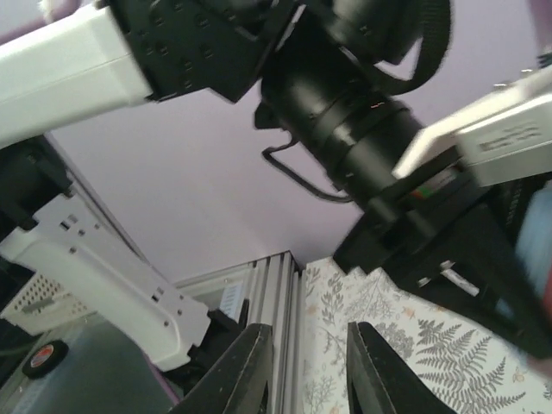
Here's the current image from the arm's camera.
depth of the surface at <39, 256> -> 33.1 centimetres
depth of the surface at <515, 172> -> 11.7 centimetres
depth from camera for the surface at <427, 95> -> 54.1 centimetres
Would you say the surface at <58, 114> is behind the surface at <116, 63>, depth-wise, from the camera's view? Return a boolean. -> true
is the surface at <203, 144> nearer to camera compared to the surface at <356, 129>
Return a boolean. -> false
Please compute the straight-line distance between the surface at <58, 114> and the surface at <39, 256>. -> 14.6 centimetres
